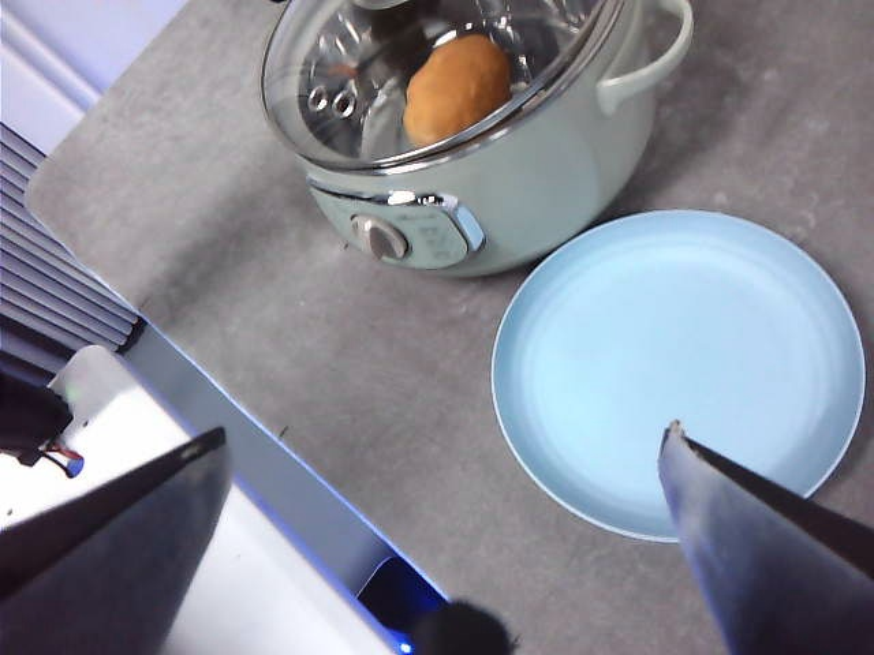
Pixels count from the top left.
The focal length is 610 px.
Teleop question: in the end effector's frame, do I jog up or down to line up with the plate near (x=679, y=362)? Go down.
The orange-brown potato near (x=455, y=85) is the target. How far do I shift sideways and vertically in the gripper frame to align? Go 0.6 centimeters right and 7.3 centimeters up.
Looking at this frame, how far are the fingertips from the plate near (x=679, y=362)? Approximately 27.4 centimeters.
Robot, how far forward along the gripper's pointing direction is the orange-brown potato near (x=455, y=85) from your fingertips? I'd say 30.7 centimeters.
